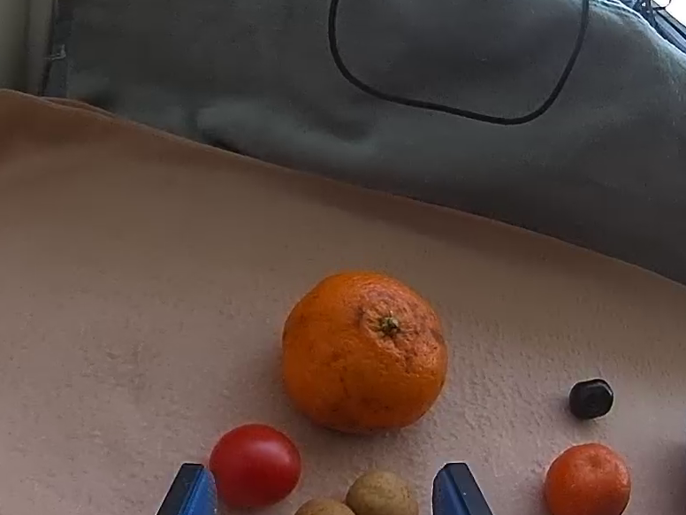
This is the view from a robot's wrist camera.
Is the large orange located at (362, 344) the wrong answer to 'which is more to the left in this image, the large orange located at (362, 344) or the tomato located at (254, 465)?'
yes

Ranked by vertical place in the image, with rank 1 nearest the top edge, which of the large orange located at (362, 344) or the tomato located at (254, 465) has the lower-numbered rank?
the large orange

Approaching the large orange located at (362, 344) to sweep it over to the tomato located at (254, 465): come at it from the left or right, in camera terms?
right

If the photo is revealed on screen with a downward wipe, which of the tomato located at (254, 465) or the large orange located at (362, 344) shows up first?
the large orange

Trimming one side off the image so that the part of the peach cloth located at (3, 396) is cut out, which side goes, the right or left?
left

